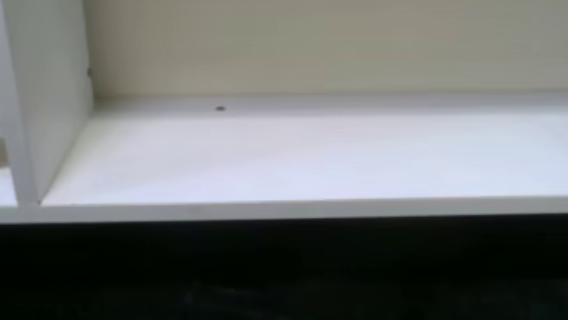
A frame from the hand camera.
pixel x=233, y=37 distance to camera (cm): 47
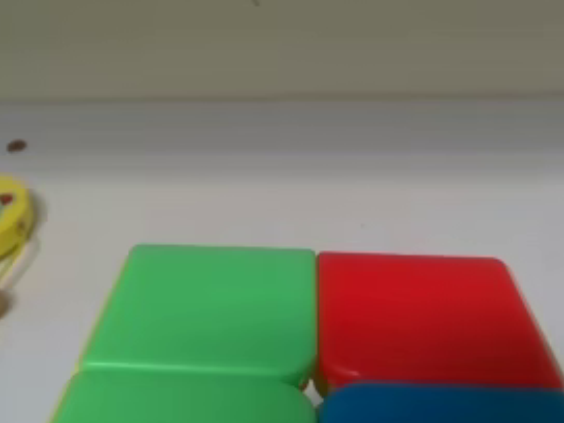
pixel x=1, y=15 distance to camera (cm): 28
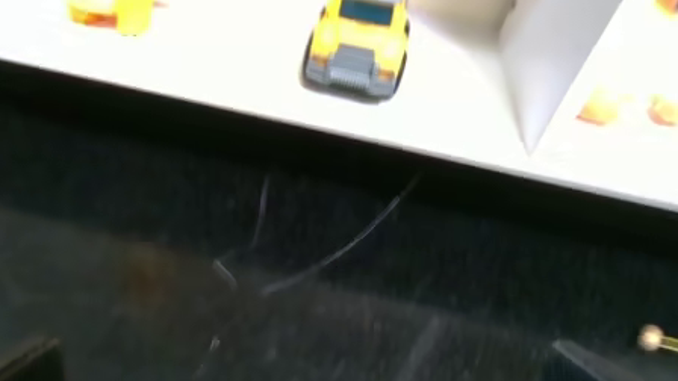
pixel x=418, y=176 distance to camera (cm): 44
